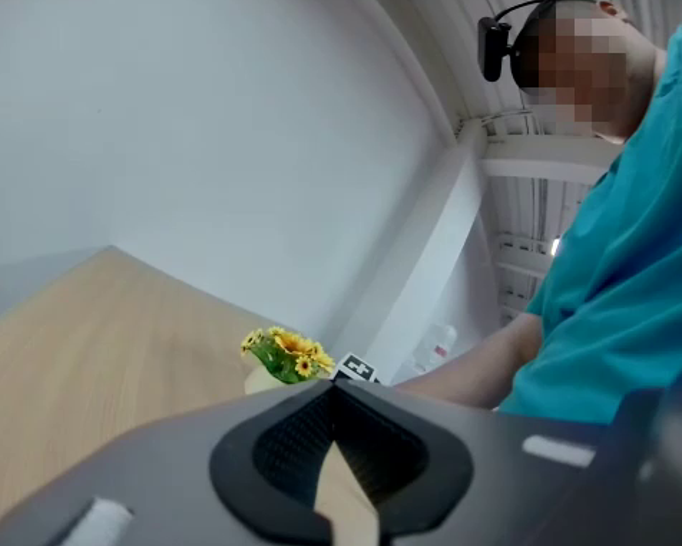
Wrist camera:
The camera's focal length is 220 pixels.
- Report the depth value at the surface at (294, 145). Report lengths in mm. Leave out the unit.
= 916
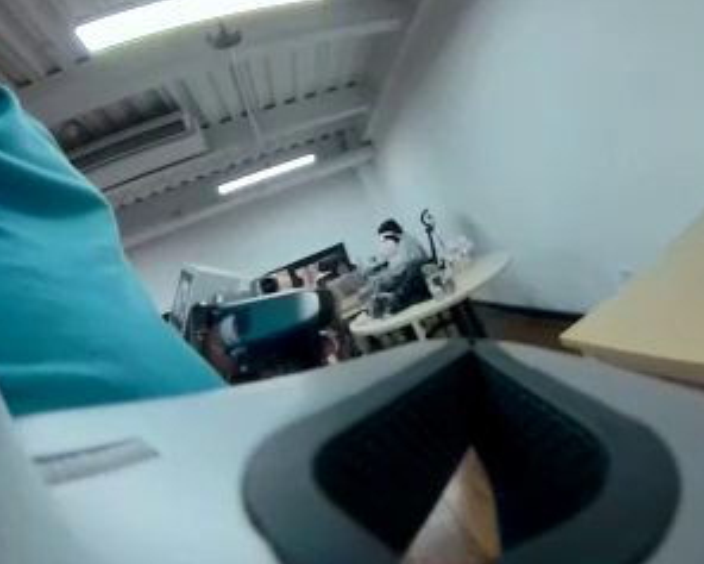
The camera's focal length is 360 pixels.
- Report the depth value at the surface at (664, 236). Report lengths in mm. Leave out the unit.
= 1216
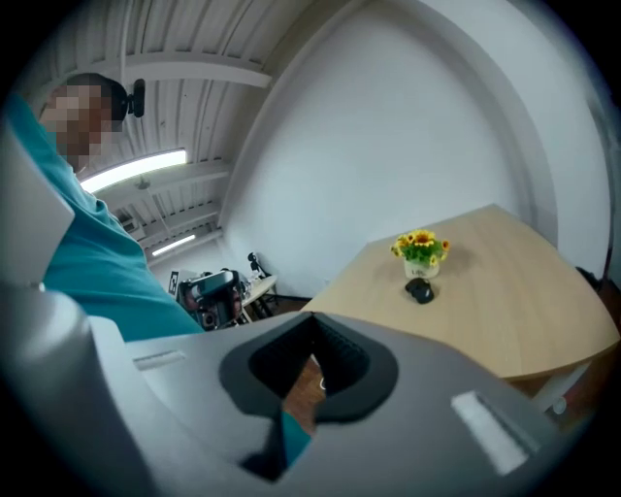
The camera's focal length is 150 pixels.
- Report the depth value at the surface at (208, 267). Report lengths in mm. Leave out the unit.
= 4112
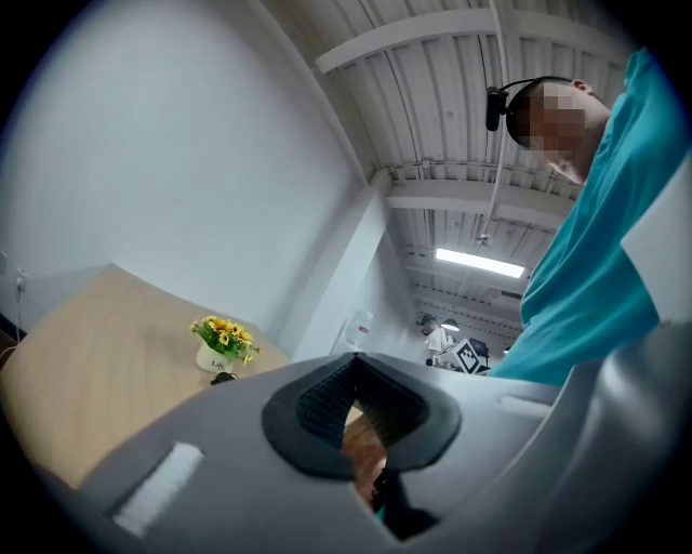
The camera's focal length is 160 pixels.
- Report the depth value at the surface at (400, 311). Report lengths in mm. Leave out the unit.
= 4851
